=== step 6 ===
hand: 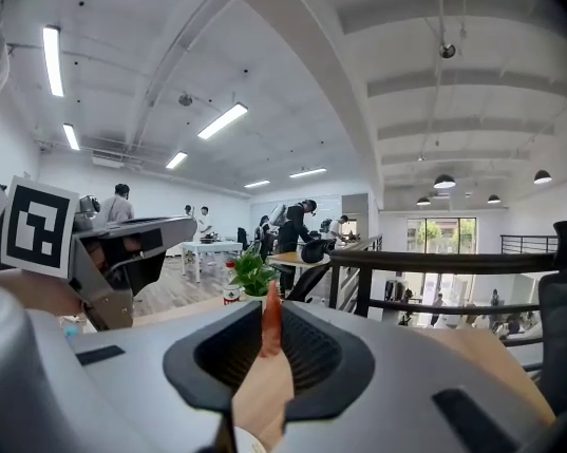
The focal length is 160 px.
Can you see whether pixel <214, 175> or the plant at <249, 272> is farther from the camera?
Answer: pixel <214, 175>
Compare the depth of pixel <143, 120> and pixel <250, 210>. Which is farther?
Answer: pixel <250, 210>
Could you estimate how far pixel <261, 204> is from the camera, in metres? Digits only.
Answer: 6.43
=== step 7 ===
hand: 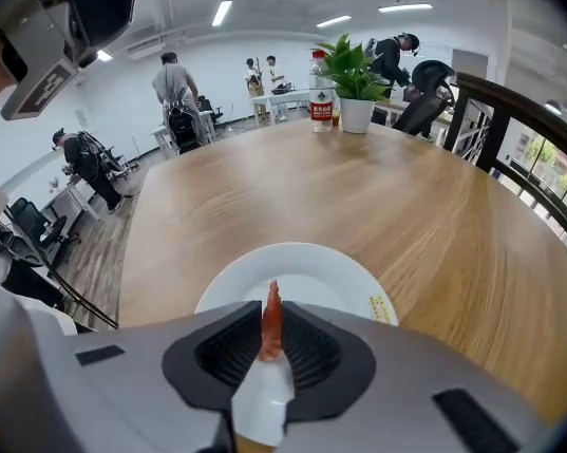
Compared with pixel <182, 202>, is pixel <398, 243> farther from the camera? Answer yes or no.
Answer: no
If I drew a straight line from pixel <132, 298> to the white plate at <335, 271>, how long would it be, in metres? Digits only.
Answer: 0.21
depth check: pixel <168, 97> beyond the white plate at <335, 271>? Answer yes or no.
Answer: yes
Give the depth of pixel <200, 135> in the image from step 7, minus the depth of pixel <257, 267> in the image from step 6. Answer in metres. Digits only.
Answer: 0.82
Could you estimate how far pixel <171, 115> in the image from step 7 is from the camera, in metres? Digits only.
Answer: 1.25
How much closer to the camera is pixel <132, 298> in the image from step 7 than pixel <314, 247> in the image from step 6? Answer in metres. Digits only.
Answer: 0.92
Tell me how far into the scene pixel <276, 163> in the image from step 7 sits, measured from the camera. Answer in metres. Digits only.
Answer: 0.30
